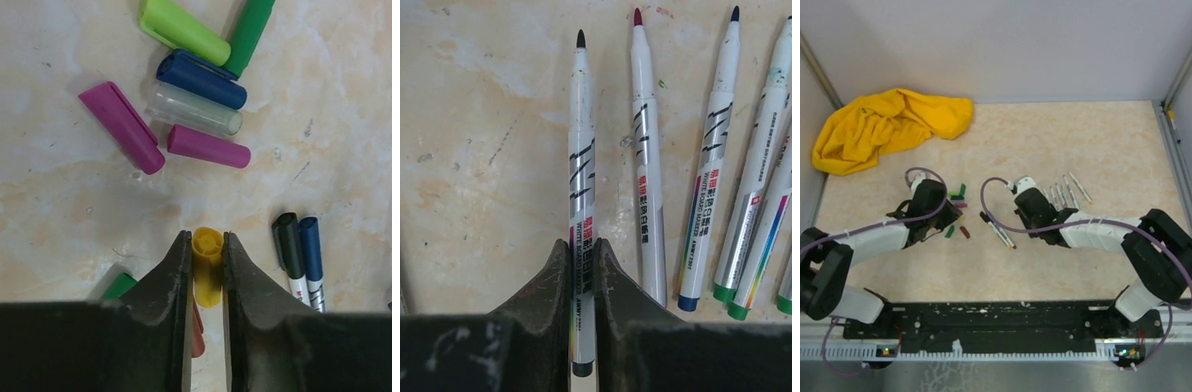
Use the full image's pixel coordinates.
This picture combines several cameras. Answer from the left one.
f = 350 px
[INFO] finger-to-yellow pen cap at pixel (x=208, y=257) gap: 2.1 cm.
